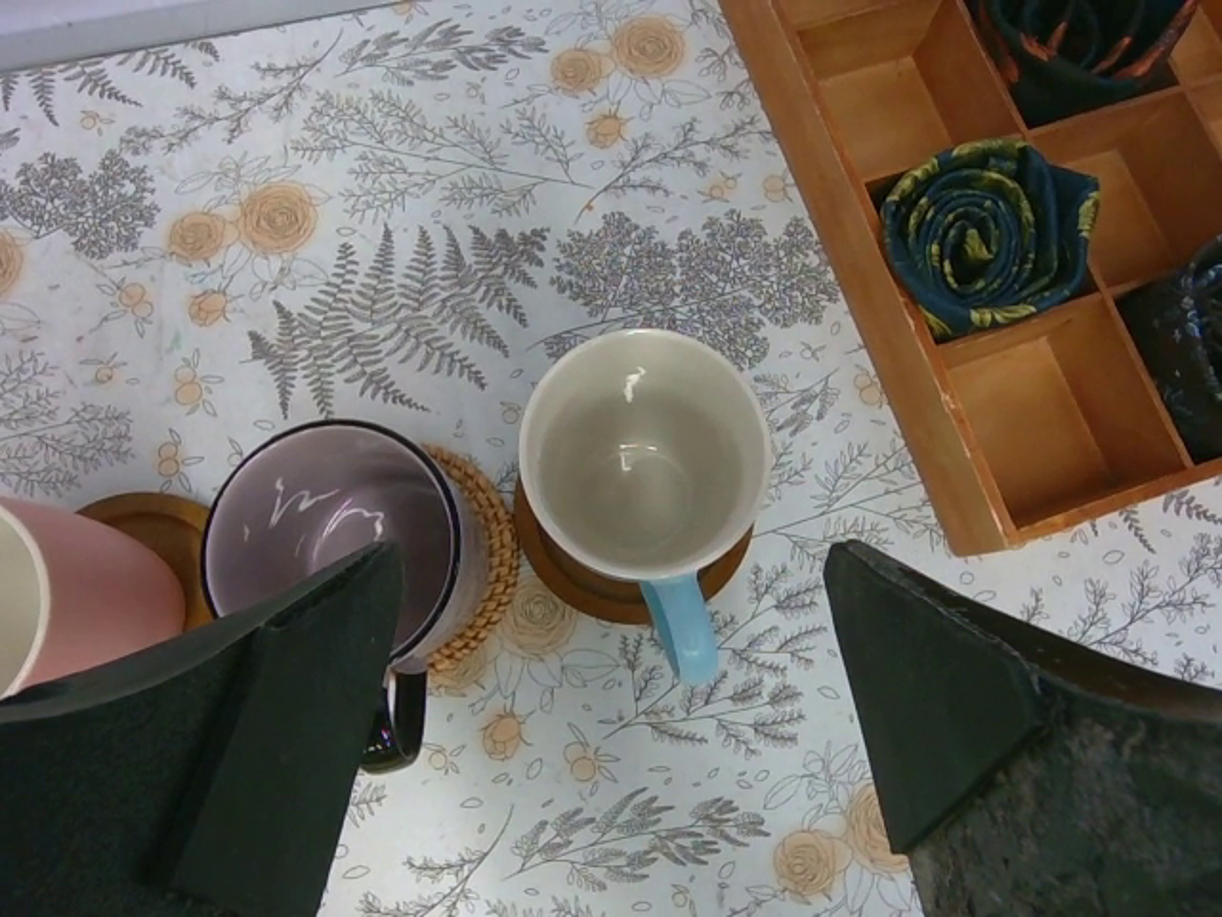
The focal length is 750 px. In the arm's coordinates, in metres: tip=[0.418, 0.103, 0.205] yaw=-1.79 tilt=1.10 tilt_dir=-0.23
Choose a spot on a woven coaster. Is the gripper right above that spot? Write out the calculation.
Woven coaster: at (503, 526)
Spot straight below the gripper: (614, 603)
Gap right in the image ~ -0.051 m
Gap up in the image ~ 0.036 m
Image right, in the arm's axes = (cos(yaw), sin(yaw)) = (cos(-1.79), sin(-1.79)) = (-0.217, -0.976)
Image up, in the arm's axes = (-sin(yaw), cos(yaw)) = (0.976, -0.217)
Move = gap right * image right + gap up * image up = -0.051 * (-0.217, -0.976) + 0.036 * (0.976, -0.217) = (0.046, 0.042) m
Target = tip + move = (0.418, 0.103) + (0.046, 0.042) = (0.464, 0.145) m
Length of the move = sqrt(0.046**2 + 0.042**2) = 0.062 m
Lined up (within 0.02 m)? 0.062 >= 0.02, so no
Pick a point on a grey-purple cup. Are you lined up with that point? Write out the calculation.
Grey-purple cup: at (329, 488)
Spot straight below the gripper: (614, 603)
Gap right in the image ~ -0.117 m
Gap up in the image ~ 0.045 m
Image right, in the arm's axes = (cos(yaw), sin(yaw)) = (cos(-1.79), sin(-1.79)) = (-0.217, -0.976)
Image up, in the arm's axes = (-sin(yaw), cos(yaw)) = (0.976, -0.217)
Move = gap right * image right + gap up * image up = -0.117 * (-0.217, -0.976) + 0.045 * (0.976, -0.217) = (0.069, 0.104) m
Target = tip + move = (0.418, 0.103) + (0.069, 0.104) = (0.487, 0.207) m
Length of the move = sqrt(0.069**2 + 0.104**2) = 0.125 m
Lined up (within 0.02 m)? 0.125 >= 0.02, so no
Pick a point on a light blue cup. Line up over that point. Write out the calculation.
Light blue cup: at (646, 449)
Spot straight below the gripper: (614, 603)
Gap right in the image ~ 0.014 m
Gap up in the image ~ 0.070 m
Image right, in the arm's axes = (cos(yaw), sin(yaw)) = (cos(-1.79), sin(-1.79)) = (-0.217, -0.976)
Image up, in the arm's axes = (-sin(yaw), cos(yaw)) = (0.976, -0.217)
Move = gap right * image right + gap up * image up = 0.014 * (-0.217, -0.976) + 0.070 * (0.976, -0.217) = (0.065, -0.029) m
Target = tip + move = (0.418, 0.103) + (0.065, -0.029) = (0.483, 0.074) m
Length of the move = sqrt(0.065**2 + (-0.029)**2) = 0.071 m
Already lined up (within 0.02 m)? 0.071 >= 0.02, so no
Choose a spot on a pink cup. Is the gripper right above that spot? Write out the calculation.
Pink cup: at (90, 597)
Spot straight below the gripper: (614, 603)
Gap right in the image ~ -0.177 m
Gap up in the image ~ -0.002 m
Image right, in the arm's axes = (cos(yaw), sin(yaw)) = (cos(-1.79), sin(-1.79)) = (-0.217, -0.976)
Image up, in the arm's axes = (-sin(yaw), cos(yaw)) = (0.976, -0.217)
Move = gap right * image right + gap up * image up = -0.177 * (-0.217, -0.976) + (-0.002) * (0.976, -0.217) = (0.036, 0.173) m
Target = tip + move = (0.418, 0.103) + (0.036, 0.173) = (0.454, 0.276) m
Length of the move = sqrt(0.036**2 + 0.173**2) = 0.177 m
Lined up (within 0.02 m)? 0.177 >= 0.02, so no
